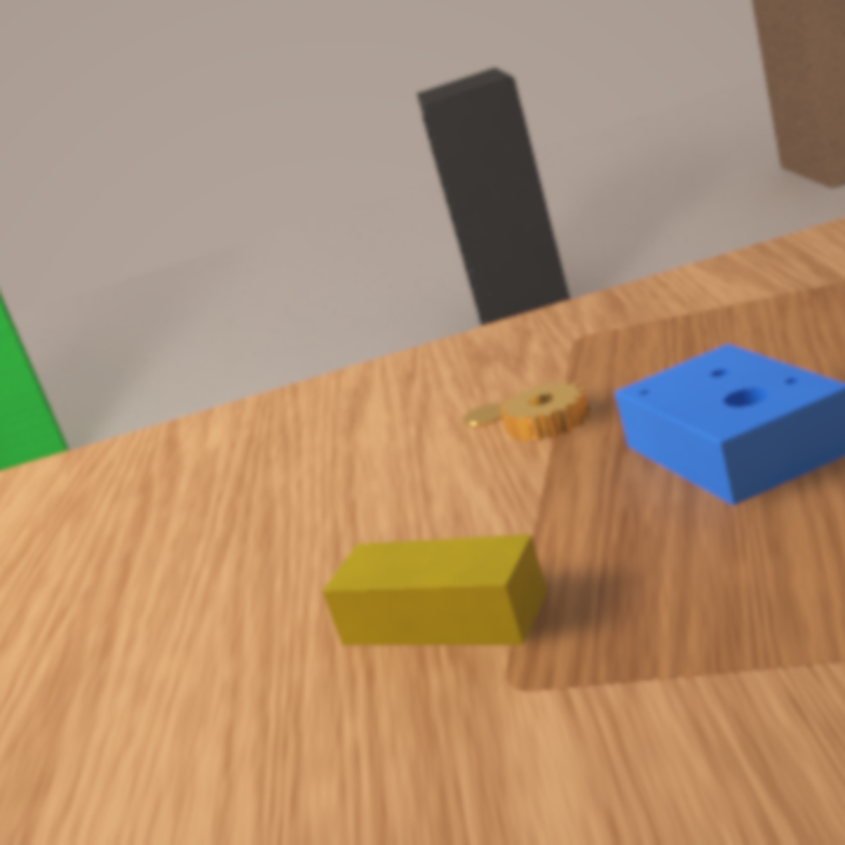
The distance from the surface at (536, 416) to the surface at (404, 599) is 6.3 inches.
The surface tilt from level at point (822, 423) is 90°.
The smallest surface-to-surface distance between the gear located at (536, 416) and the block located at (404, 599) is 5.0 inches.
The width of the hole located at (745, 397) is 0.7 inches.
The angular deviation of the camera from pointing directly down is 69°.
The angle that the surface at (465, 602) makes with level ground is 90°.
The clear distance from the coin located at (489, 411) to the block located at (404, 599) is 5.9 inches.
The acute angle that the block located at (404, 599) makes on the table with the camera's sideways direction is 21°.
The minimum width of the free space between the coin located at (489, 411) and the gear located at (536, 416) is 0.3 inches.
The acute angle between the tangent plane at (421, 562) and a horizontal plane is 0°.
